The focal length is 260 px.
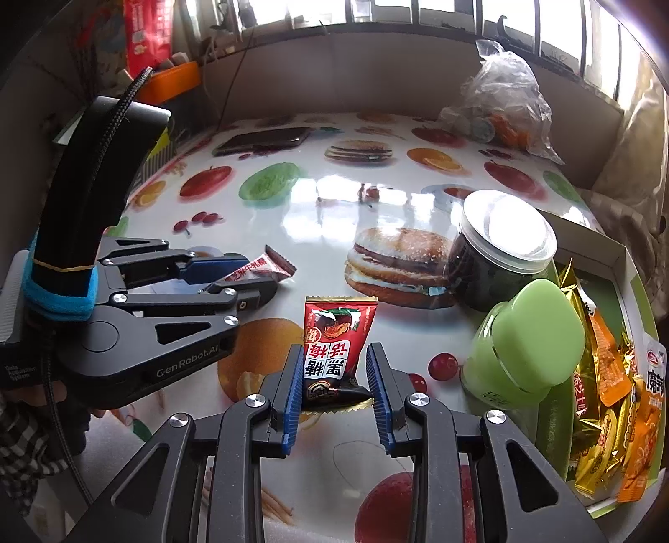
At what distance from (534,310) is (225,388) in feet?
0.572

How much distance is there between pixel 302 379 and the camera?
102mm

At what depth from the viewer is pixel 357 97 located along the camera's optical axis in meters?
0.457

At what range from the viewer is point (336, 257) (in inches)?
7.94

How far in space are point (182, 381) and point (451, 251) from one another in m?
0.216

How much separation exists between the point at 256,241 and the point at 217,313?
11.8cm

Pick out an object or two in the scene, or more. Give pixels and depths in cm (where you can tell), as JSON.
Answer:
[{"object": "clear lid", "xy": [499, 250]}, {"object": "green bottle", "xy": [527, 342], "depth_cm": 8.0}, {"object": "red plum candy packet", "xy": [334, 342], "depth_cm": 11.5}, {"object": "open cardboard box", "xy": [618, 259]}, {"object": "dark phone", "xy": [263, 139], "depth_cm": 36.9}]

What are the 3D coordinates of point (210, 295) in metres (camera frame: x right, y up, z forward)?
(-0.064, -0.006, 0.123)

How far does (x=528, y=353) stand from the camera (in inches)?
3.07

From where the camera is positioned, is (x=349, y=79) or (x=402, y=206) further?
(x=349, y=79)

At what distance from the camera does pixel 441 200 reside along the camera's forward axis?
23.9 cm

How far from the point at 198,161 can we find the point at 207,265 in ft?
1.121

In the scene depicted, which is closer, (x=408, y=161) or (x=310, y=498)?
(x=310, y=498)

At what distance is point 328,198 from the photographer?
0.831 ft

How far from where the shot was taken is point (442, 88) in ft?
1.275

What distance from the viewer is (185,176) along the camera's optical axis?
1.130ft

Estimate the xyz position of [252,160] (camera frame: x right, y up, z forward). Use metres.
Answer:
(-0.121, 0.185, 0.339)

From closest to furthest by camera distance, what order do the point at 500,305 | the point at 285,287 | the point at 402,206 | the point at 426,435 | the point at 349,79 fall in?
the point at 426,435 < the point at 500,305 < the point at 285,287 < the point at 402,206 < the point at 349,79
